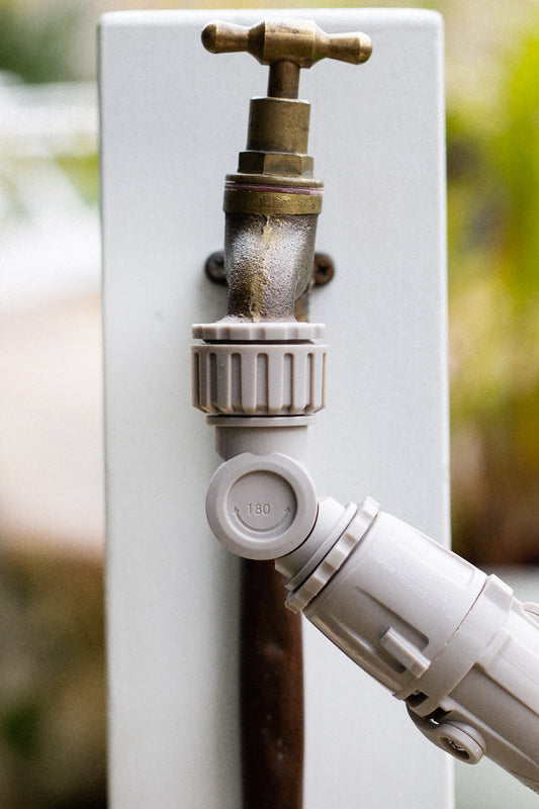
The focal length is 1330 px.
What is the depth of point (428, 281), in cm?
54.7
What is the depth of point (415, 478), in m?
0.55
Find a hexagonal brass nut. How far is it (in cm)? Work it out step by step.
Pixel: (276, 164)
Endpoints: (238, 162), (313, 166)
Span in pixels = √((313 − 238)² + (166 − 162)²) = 75 px
Physical span ≈ 2.7 cm
Depth = focal length × physical span / span in pixels = 1330 × 2.7 / 75 = 47.9 cm
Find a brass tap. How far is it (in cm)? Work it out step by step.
Pixel: (275, 167)
Endpoints: (261, 319), (289, 21)
Span in pixels = √((289 − 261)² + (319 − 21)²) = 299 px
Physical span ≈ 10.7 cm
Depth = focal length × physical span / span in pixels = 1330 × 10.7 / 299 = 47.6 cm
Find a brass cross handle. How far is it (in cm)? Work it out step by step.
Pixel: (287, 48)
Endpoints: (202, 41), (370, 54)
Span in pixels = √((370 − 202)² + (54 − 41)²) = 169 px
Physical span ≈ 5.9 cm
Depth = focal length × physical span / span in pixels = 1330 × 5.9 / 169 = 46.4 cm
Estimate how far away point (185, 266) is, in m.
0.54
